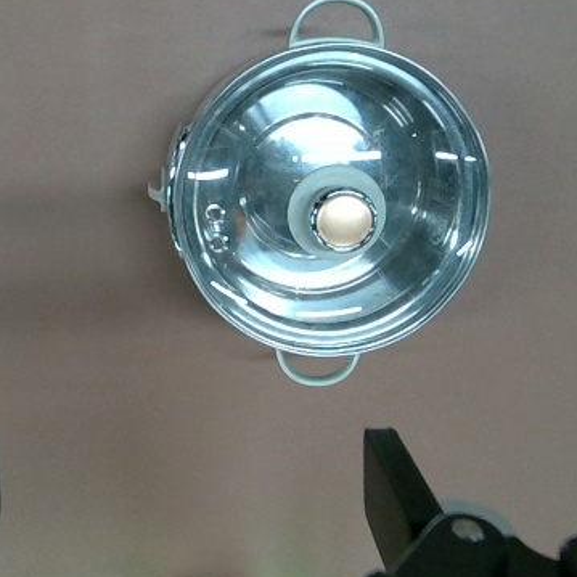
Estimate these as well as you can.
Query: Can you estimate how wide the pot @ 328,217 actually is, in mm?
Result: around 243 mm
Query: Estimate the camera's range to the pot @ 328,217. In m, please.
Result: around 0.420 m
